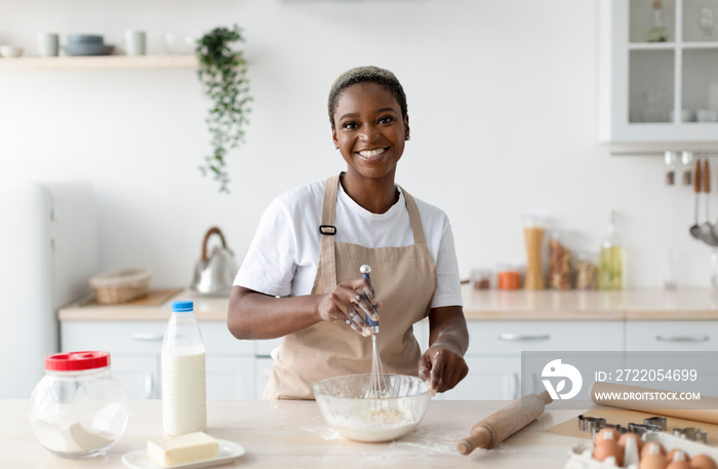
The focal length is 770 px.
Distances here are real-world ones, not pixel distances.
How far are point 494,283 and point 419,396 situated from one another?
202 cm

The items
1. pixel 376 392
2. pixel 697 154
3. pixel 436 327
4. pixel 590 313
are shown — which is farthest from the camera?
pixel 697 154

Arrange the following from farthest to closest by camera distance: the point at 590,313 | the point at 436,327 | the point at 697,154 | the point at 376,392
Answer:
the point at 697,154, the point at 590,313, the point at 436,327, the point at 376,392

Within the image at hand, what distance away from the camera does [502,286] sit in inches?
128

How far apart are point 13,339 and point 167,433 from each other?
1716mm

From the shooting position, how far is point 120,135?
3.33m

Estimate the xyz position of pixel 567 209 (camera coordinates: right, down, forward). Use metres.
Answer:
(0.90, -0.11, 3.31)

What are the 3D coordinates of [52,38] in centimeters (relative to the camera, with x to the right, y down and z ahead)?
(-126, -80, 317)

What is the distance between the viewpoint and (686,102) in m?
3.03

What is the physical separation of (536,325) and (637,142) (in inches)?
33.8

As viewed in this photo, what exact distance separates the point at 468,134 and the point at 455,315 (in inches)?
64.0

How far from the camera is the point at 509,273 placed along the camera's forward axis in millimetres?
3248

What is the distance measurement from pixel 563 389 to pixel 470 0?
2.11 m

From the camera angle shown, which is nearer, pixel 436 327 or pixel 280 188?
pixel 436 327

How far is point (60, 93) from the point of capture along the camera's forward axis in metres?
3.31

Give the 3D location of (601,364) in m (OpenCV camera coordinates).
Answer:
(0.66, 0.36, 2.10)

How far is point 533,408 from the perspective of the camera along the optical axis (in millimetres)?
1431

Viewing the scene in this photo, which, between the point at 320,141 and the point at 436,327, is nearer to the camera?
the point at 436,327

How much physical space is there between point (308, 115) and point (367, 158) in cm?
164

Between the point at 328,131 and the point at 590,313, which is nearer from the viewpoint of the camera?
the point at 590,313

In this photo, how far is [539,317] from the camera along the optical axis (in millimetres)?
2738

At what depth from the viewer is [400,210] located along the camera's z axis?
6.07ft

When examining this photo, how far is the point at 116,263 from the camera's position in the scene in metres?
3.39
